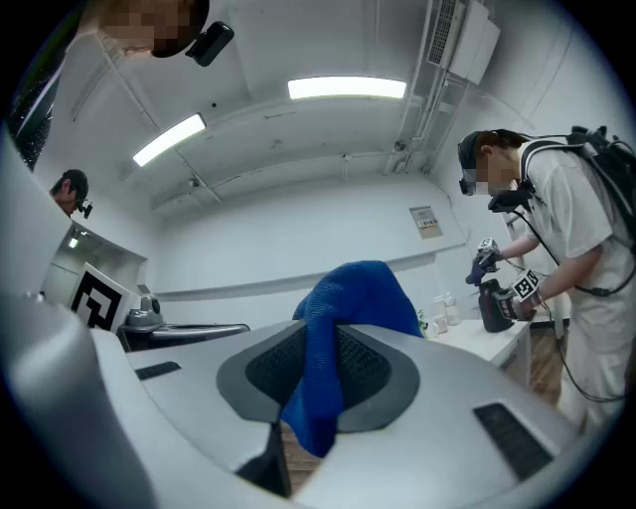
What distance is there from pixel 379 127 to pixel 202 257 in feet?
11.84

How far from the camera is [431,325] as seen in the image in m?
0.68

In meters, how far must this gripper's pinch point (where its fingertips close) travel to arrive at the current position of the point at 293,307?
2.00

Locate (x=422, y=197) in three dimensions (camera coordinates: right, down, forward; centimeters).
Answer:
(180.1, -91.7, 227.0)

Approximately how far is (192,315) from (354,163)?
377.8cm

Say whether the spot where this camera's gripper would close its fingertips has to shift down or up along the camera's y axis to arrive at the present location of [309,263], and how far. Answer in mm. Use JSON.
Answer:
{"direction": "down", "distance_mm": 140}

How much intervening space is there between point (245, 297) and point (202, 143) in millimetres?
2476

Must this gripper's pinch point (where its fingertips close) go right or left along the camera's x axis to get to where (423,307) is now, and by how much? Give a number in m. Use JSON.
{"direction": "right", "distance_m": 1.445}

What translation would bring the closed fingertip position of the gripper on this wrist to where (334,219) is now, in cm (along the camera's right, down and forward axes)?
(21.8, -50.7, 210.9)

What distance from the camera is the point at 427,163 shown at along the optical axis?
2.28 m

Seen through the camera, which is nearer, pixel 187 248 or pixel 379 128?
pixel 379 128

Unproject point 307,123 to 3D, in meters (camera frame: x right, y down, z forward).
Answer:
(-0.185, -1.833, 1.816)

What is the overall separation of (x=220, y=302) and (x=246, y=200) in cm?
180.2

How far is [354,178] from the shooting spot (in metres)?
2.50

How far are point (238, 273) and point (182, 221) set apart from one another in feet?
6.76

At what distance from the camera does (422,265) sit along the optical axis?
1984 mm

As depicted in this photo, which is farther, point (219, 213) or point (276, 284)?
point (219, 213)

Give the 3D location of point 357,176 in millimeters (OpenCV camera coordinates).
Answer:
(665, -1315, 2514)

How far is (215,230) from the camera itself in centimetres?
233.6

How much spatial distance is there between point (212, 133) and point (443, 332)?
3307 mm

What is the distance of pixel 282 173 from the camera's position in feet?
7.75

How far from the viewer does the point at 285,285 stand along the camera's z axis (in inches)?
80.69

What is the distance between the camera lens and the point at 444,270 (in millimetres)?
1879

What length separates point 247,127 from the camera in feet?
5.56
